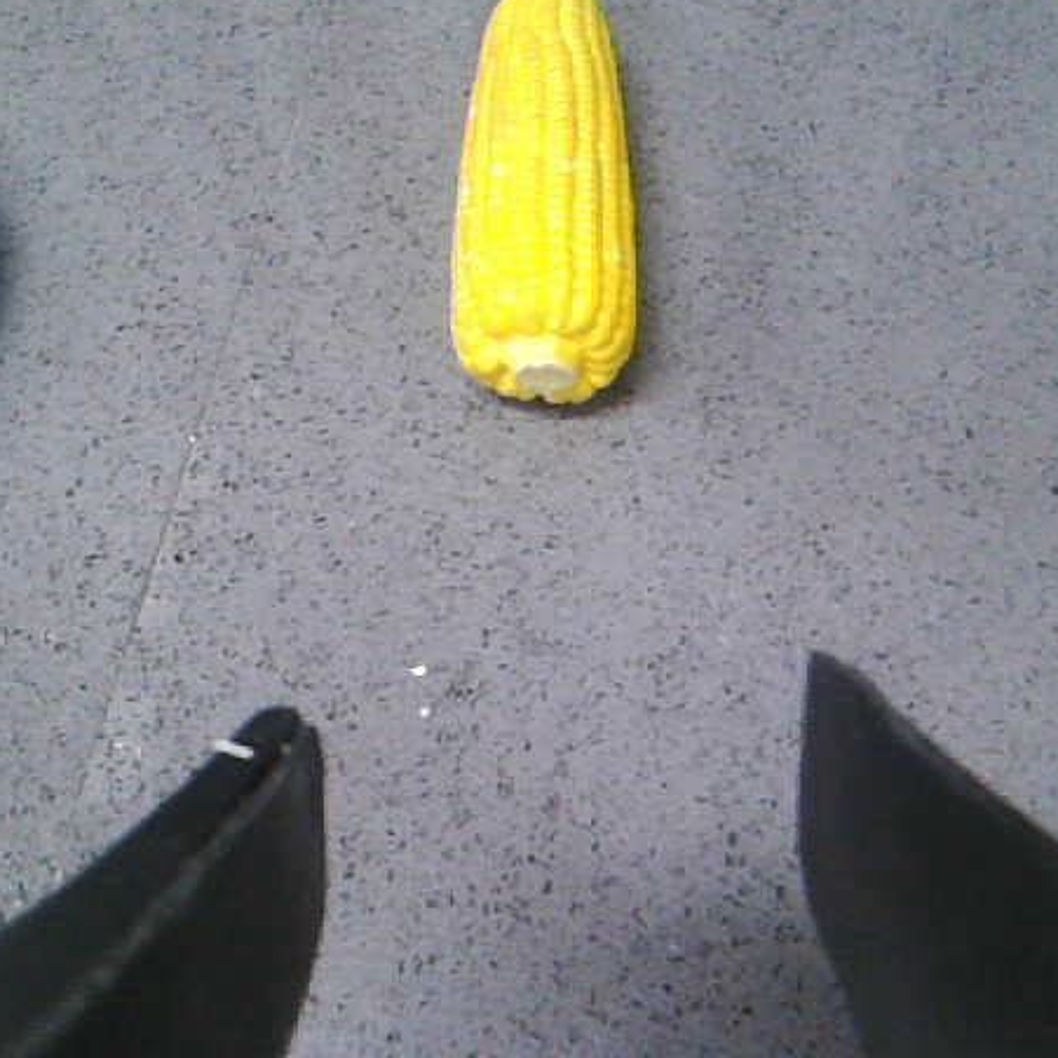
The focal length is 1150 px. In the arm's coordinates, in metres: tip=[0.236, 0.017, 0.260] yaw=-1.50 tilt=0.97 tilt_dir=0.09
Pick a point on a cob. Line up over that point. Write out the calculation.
Cob: pixel (545, 224)
Spot straight below the gripper: (596, 1043)
Error right in the picture ≈ -0.006 m
Error up in the picture ≈ 0.189 m
Picture right, in the arm's axes = (cos(yaw), sin(yaw)) = (cos(-1.50), sin(-1.50)) = (0.071, -0.997)
Picture up, in the arm's axes = (-sin(yaw), cos(yaw)) = (0.997, 0.071)
Move = error right × picture right + error up × picture up = -0.006 × (0.071, -0.997) + 0.189 × (0.997, 0.071) = (0.188, 0.019) m
Target = tip + move = (0.236, 0.017) + (0.188, 0.019) = (0.424, 0.036) m
Length of the move = √(0.188² + 0.019²) = 0.189 m
Lined up to begin with (within 0.02 m)? 0.189 ≥ 0.02, so no
